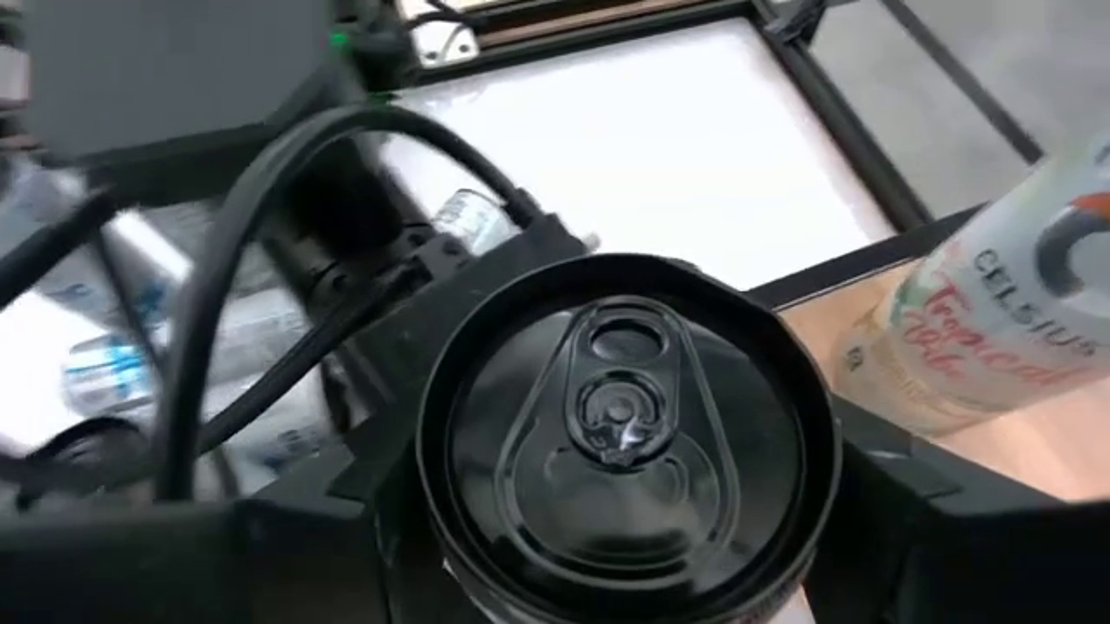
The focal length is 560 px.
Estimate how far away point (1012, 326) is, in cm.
15.4
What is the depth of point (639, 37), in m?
0.557
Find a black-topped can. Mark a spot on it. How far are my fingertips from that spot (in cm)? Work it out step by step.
Where the fingertips would meet: at (606, 405), depth ≈ 10.9 cm
Black-topped can: at (630, 439), depth ≈ 7.4 cm
Ahead = object depth − fingertip depth = 7.4 − 10.9 = -3.5 cm
Right of the fingertips ≈ 0.0 cm
Down from the fingertips ≈ -0.1 cm
Straight-line distance = √(ahead² + right² + down²) = √((-3.5)² + 0.0² + (-0.1)²) = 3.5 cm
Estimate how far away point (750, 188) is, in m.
0.473
